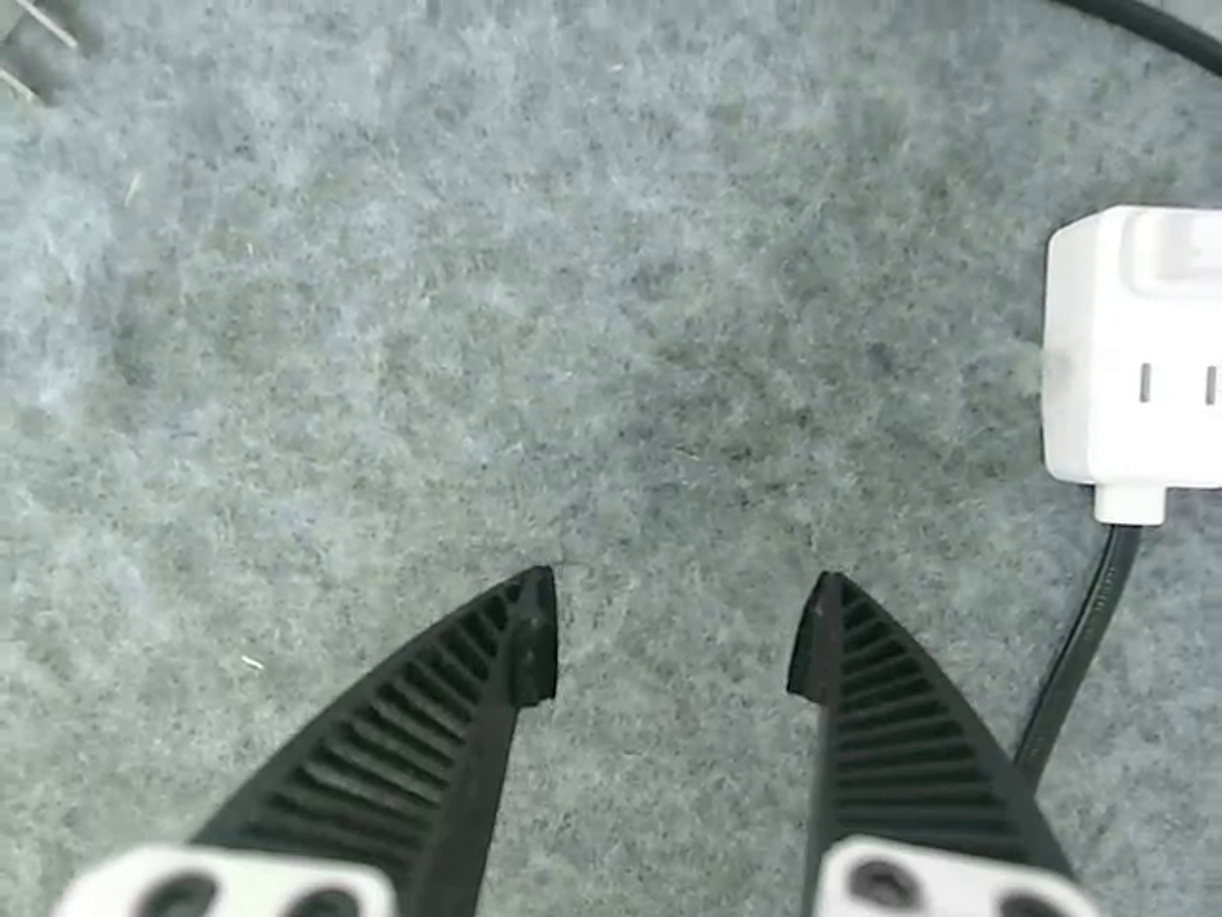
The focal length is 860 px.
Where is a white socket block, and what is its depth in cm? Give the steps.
Pixel: (1138, 342)
Endpoints: (1131, 207), (1131, 524)
Apparent span = 524 - 207 = 317 px
True span ~ 5.7 cm
Distance = focal length * true span / apparent span = 860 * 5.7 / 317 = 15.5 cm
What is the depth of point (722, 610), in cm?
16.8
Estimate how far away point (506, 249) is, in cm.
16.8
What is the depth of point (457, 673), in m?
0.105
